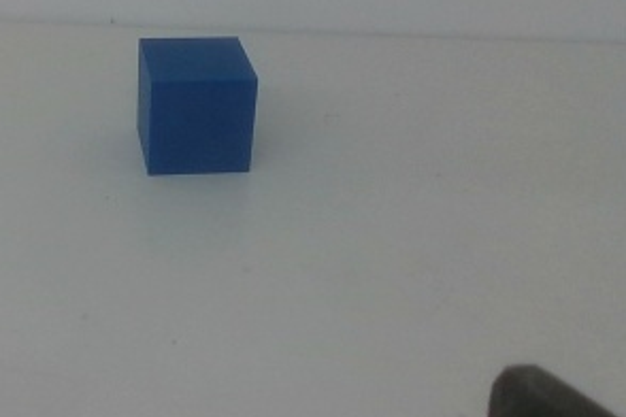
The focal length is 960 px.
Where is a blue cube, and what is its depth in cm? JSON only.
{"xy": [196, 75], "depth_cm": 44.5}
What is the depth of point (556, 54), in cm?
61.3
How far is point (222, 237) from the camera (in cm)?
43.2
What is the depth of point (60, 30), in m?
0.627
